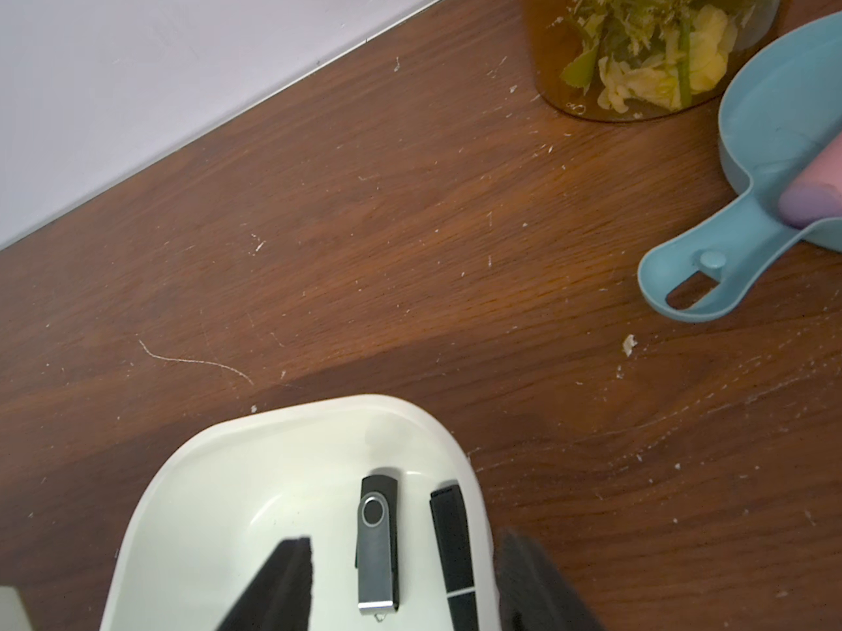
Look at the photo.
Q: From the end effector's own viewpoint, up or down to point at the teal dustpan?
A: To aim directly at the teal dustpan, the end effector must shift, in its own camera frame, up.
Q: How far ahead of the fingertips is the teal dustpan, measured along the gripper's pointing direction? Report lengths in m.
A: The forward offset of the teal dustpan from the gripper's fingertips along the gripper's pointing direction is 0.200 m.
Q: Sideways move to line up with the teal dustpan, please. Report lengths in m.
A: Lining my fingers up with the teal dustpan takes a sideways move of 0.221 m to the right.
